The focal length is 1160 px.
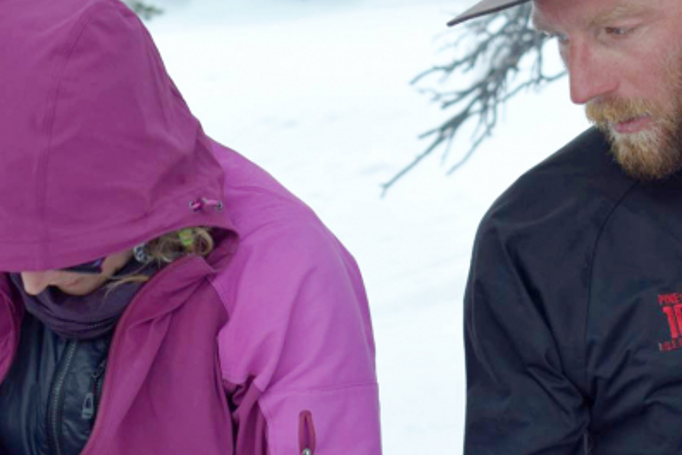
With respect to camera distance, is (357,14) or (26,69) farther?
(357,14)

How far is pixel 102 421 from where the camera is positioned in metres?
1.67

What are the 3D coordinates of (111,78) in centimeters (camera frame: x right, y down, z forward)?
(-32, -21, 166)

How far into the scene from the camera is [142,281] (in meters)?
1.74

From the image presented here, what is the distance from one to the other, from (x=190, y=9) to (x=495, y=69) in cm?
1500

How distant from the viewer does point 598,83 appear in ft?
6.03

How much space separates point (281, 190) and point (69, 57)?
44 cm

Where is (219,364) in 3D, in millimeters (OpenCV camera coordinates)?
(-181, 204, 1728)

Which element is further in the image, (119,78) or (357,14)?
(357,14)

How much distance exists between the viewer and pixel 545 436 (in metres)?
1.78

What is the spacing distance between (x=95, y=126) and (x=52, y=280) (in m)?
0.25

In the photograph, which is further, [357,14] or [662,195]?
[357,14]

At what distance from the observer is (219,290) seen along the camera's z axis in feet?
5.68

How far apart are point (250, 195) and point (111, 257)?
0.25 metres

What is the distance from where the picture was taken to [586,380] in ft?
5.98

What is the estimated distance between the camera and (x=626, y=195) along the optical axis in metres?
1.88

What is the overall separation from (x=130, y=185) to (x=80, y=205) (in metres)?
0.08

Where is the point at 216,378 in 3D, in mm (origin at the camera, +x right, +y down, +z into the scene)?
(-186, 224, 1725)

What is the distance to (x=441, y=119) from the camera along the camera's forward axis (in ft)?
35.2

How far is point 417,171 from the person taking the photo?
380 inches

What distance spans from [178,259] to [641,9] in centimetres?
81
